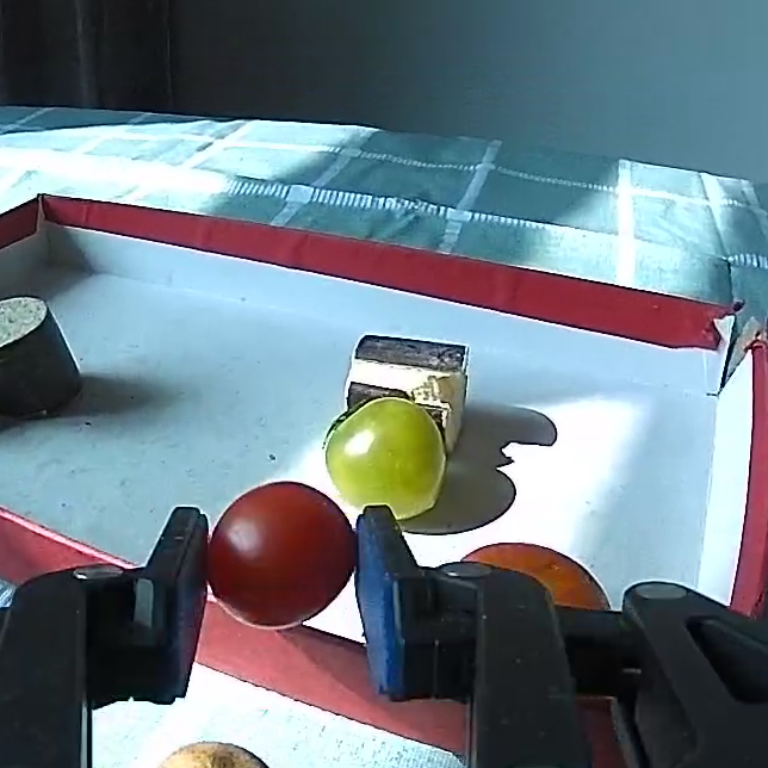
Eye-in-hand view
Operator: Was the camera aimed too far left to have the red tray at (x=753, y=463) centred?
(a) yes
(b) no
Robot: (a)
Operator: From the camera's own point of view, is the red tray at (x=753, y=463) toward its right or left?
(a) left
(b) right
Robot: (b)
